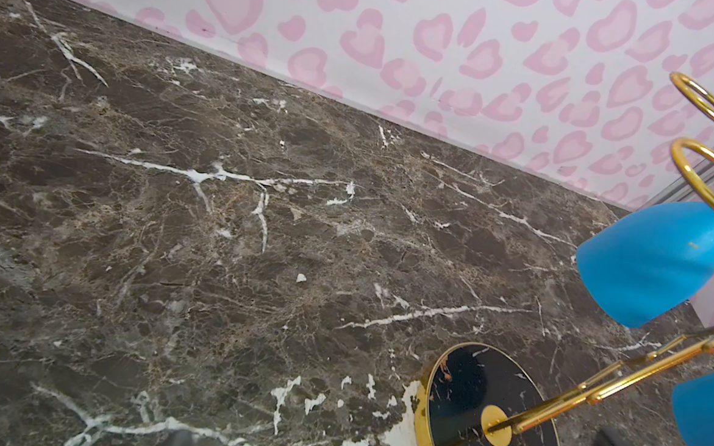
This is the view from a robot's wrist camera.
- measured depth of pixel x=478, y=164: 66.2 centimetres
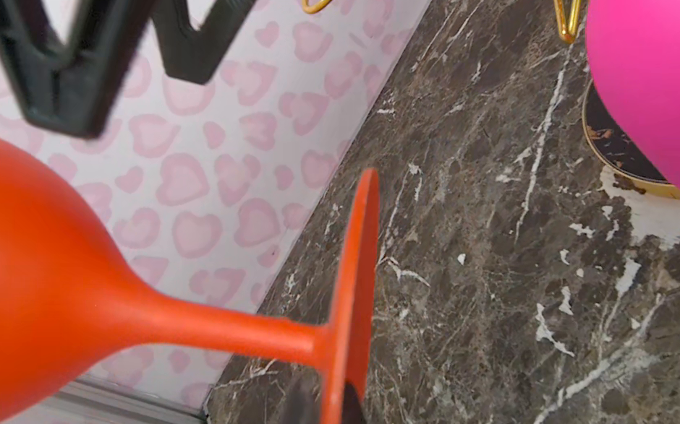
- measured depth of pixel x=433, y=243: 53.0 centimetres
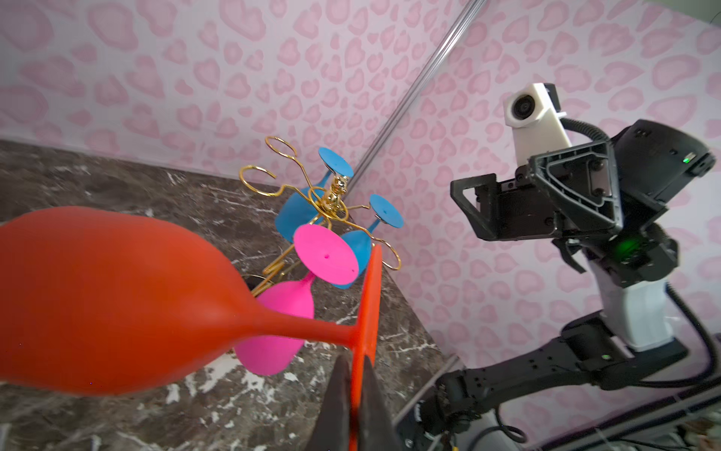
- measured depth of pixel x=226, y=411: 37.8 centimetres
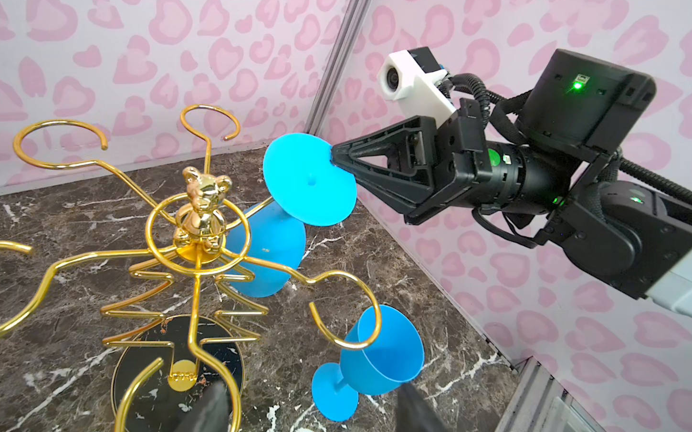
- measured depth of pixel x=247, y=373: 43.6 centimetres
